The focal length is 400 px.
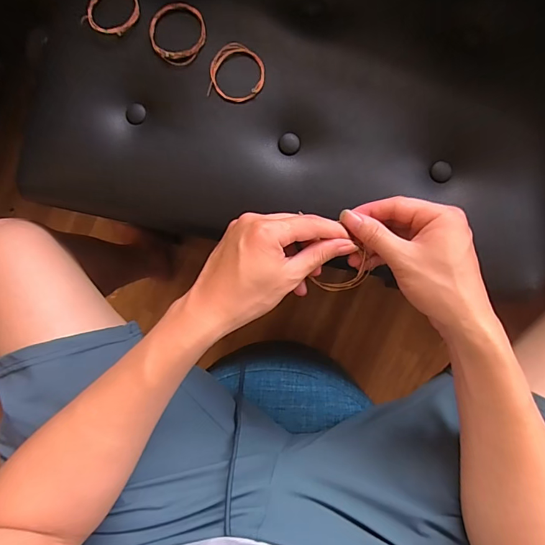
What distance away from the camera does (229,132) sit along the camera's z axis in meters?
0.394

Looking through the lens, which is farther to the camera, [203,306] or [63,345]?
[63,345]

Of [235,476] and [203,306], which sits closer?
[203,306]

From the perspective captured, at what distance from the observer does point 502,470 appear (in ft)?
1.017

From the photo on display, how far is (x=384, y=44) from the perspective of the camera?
1.309ft

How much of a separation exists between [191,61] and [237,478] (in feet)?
1.358

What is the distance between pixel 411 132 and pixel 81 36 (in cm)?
34.9

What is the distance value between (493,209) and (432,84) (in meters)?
0.138

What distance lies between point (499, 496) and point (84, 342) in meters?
0.398

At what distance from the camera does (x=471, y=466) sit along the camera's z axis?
33.2cm

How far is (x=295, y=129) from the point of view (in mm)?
395

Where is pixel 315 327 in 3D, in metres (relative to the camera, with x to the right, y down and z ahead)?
(0.100, 0.129, 0.926)

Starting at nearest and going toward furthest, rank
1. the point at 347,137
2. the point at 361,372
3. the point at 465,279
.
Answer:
the point at 465,279 → the point at 347,137 → the point at 361,372

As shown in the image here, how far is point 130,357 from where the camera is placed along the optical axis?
330 mm

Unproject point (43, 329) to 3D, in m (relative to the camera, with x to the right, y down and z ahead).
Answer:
(-0.229, 0.057, 0.394)

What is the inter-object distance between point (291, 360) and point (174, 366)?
1.646 ft

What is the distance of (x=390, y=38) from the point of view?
401 mm

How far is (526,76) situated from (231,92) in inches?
11.53

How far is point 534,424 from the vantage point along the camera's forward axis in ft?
0.990

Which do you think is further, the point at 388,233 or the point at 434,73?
the point at 434,73

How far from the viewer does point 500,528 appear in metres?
0.314

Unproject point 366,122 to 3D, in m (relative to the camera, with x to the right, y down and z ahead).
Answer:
(0.090, -0.142, 0.379)

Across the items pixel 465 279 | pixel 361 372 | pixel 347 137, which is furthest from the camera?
pixel 361 372
